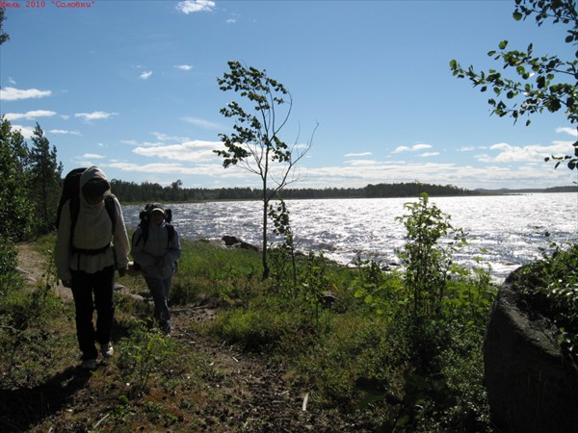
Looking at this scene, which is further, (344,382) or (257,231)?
(257,231)

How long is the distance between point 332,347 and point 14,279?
666 centimetres

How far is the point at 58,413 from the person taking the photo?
375 centimetres

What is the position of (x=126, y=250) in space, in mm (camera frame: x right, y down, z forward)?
(-1920, 405, 4945)

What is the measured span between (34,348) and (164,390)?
1.90 meters

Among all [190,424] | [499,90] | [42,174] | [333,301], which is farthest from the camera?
[42,174]

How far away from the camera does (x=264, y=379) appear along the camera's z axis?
5.31 meters

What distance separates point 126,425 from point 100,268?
5.71ft

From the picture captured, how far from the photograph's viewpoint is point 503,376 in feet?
11.2

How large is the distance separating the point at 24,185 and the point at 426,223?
1526 centimetres

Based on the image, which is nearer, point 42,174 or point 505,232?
point 42,174

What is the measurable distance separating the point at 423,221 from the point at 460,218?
73.3 m

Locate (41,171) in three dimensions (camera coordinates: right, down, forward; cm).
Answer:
(-2014, -365, 3406)

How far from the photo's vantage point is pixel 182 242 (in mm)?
28203

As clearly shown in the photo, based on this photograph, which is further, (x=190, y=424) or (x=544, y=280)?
(x=190, y=424)

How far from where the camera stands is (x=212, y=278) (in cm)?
1150

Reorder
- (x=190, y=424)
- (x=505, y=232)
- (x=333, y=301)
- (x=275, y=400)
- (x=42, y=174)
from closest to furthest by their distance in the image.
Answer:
1. (x=190, y=424)
2. (x=275, y=400)
3. (x=333, y=301)
4. (x=42, y=174)
5. (x=505, y=232)

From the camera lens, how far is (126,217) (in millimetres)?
73562

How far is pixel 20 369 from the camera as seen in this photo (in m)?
4.41

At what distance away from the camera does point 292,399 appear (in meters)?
4.76

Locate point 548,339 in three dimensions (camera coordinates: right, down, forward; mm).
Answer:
(1972, 933, 3176)

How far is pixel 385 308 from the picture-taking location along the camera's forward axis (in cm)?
623

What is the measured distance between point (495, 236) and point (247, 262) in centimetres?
3279
